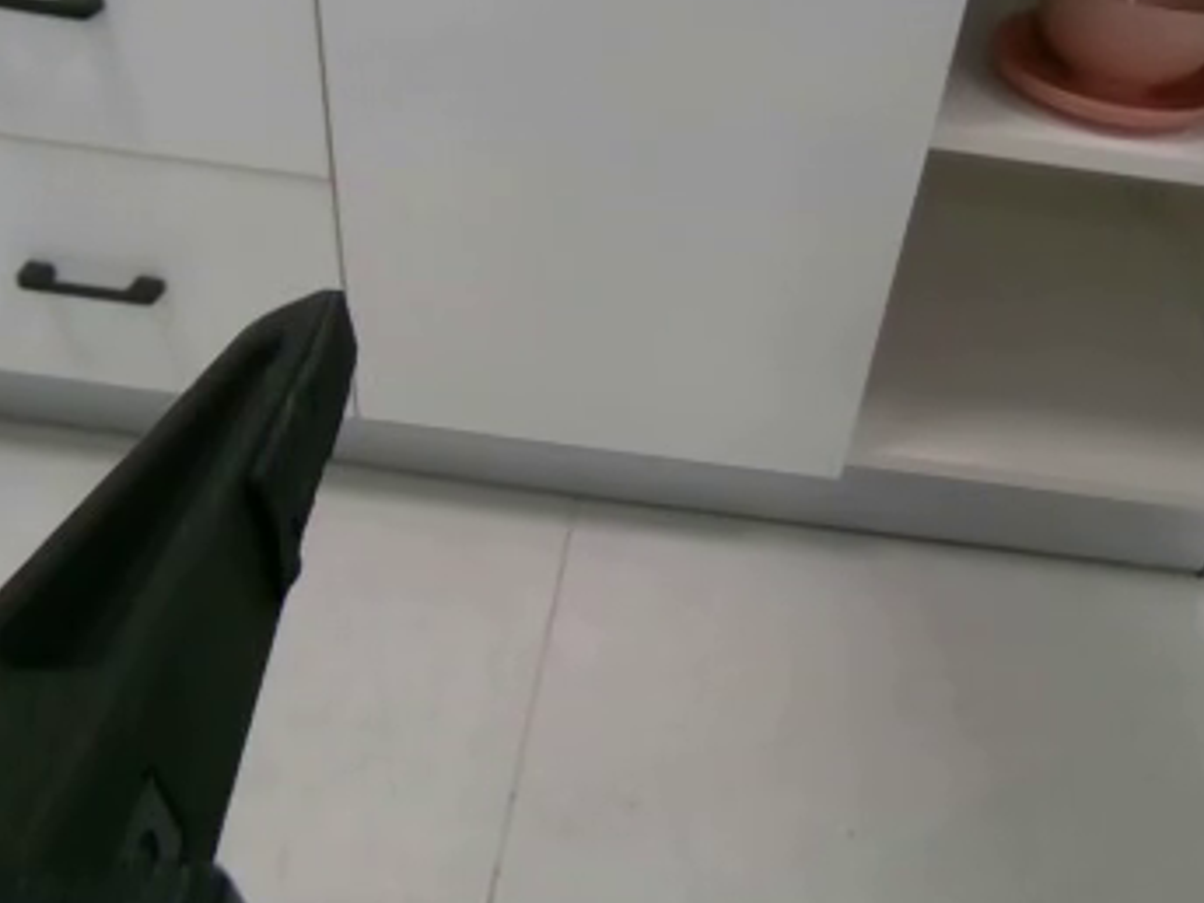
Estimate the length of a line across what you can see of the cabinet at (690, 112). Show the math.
Physical span: about 38.3 cm
Endpoints: (330, 112), (936, 112)
Span in pixels = 936 - 330 = 606 px
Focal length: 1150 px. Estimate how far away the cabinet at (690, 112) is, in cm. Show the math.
Distance from the camera = focal length * physical span / span in pixels = 1150 * 38.3 / 606 = 72.7 cm
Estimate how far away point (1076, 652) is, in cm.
93.4
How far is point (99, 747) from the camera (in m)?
0.073
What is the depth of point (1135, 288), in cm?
109.1
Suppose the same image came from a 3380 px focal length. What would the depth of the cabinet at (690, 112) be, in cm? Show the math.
Distance from the camera = focal length * physical span / span in pixels = 3380 * 38.3 / 606 = 213.6 cm
